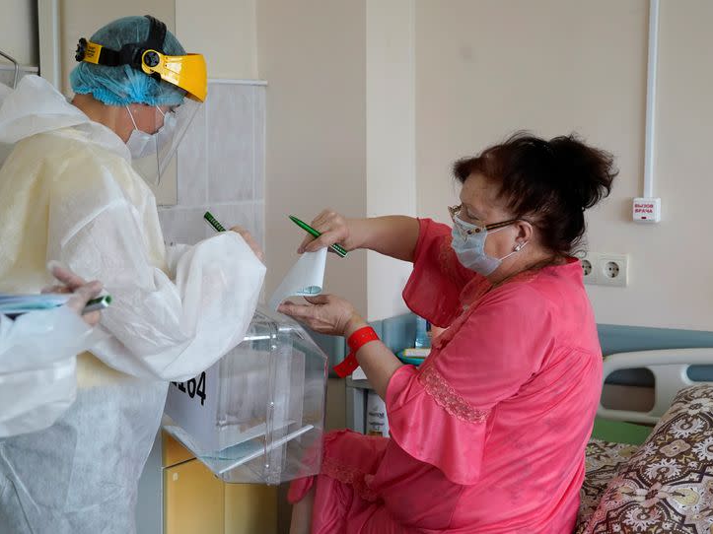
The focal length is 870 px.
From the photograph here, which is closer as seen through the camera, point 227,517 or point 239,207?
point 227,517

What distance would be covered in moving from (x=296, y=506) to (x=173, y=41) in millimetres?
1060

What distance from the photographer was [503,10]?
8.30ft

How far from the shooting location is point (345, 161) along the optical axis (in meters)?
2.53

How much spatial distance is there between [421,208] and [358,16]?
62 centimetres

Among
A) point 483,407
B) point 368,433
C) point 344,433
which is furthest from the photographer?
point 368,433

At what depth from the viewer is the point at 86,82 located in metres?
1.64

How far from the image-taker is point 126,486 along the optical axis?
1552mm

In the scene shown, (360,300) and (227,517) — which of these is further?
(360,300)

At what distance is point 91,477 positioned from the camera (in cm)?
148

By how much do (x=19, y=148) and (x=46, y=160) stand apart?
11 cm

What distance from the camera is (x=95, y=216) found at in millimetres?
1356

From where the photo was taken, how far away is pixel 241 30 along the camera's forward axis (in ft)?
8.53

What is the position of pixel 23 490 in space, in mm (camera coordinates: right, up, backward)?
(-555, -372, -1449)

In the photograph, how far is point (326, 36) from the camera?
252 centimetres

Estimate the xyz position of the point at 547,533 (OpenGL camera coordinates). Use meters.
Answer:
(0.38, -0.53, -1.73)

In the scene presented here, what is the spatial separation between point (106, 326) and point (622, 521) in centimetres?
106

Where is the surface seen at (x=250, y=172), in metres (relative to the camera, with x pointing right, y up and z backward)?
(-0.32, 0.29, -2.64)

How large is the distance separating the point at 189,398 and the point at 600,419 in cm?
116

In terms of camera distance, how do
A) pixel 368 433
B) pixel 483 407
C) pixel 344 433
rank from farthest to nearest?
1. pixel 368 433
2. pixel 344 433
3. pixel 483 407

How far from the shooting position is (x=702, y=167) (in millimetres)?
2291

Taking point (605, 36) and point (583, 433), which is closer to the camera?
point (583, 433)

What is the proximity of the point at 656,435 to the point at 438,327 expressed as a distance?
0.57 meters
